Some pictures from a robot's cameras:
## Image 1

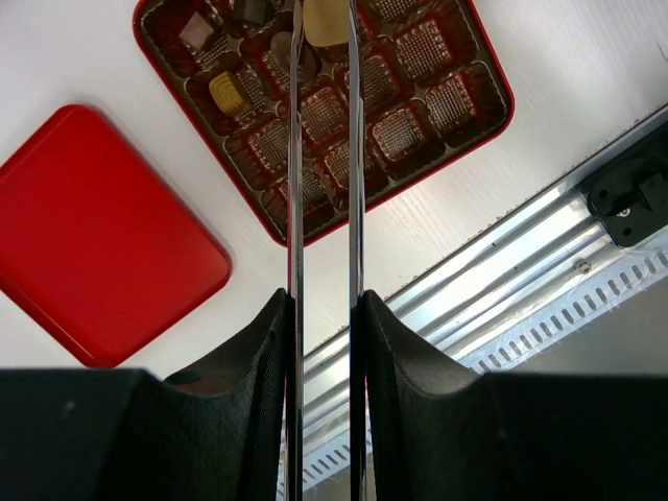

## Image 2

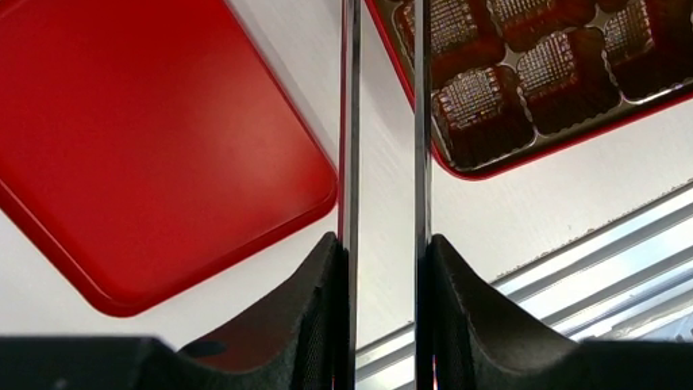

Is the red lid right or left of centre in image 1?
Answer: left
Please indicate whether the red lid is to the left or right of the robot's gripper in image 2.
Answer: left
